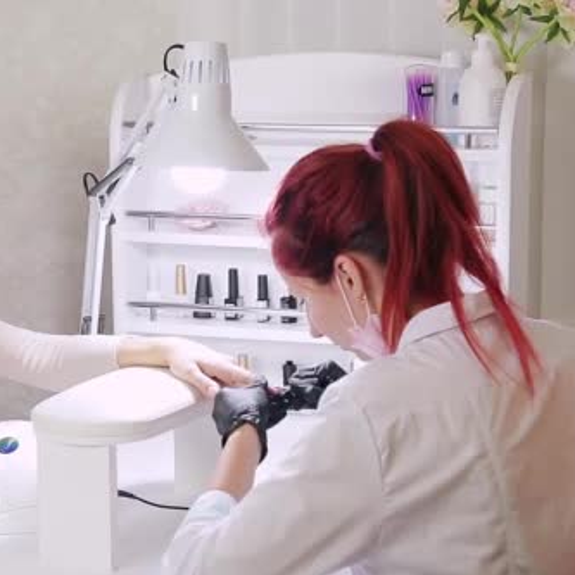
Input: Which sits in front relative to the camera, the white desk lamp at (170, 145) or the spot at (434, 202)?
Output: the spot at (434, 202)
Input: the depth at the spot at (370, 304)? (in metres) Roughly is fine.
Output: 2.55 m
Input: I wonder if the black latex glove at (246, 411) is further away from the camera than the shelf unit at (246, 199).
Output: nope
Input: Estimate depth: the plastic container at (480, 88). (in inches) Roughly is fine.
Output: 135 in
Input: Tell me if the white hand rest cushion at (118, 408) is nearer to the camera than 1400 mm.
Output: nope
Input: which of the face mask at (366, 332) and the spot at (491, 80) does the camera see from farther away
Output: the spot at (491, 80)
